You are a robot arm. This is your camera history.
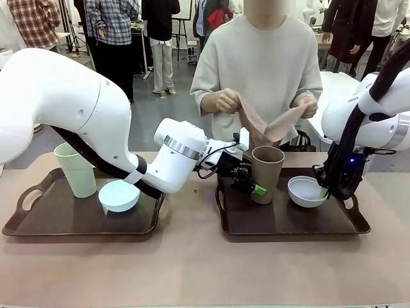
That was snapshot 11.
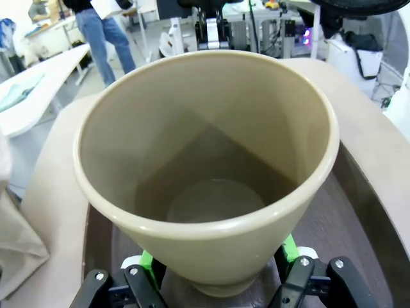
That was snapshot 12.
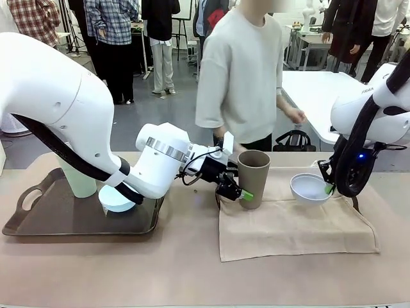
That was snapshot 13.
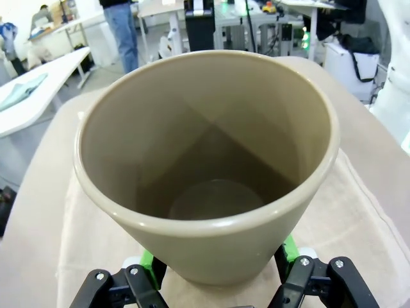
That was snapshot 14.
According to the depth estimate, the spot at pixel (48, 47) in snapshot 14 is 289.2 cm from the camera.
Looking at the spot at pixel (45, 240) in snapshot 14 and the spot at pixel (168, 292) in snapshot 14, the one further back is the spot at pixel (45, 240) in snapshot 14.
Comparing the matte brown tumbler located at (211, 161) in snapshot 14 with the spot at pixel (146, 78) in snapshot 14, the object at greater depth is the matte brown tumbler located at (211, 161) in snapshot 14.
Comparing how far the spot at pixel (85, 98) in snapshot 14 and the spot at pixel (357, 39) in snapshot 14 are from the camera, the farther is the spot at pixel (357, 39) in snapshot 14.
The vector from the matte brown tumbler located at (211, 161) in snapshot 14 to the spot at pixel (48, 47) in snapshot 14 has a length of 413.9 cm.
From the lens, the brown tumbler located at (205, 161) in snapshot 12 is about 15.3 cm away.
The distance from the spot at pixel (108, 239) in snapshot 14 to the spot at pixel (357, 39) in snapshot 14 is 212.3 cm.
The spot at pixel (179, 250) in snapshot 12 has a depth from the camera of 6.0 cm.
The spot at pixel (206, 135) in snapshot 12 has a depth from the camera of 14.0 cm.
